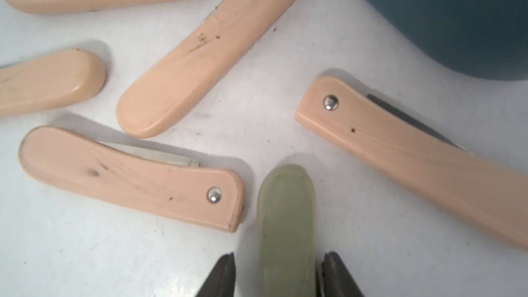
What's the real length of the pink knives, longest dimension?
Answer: Approximately 3.9 inches.
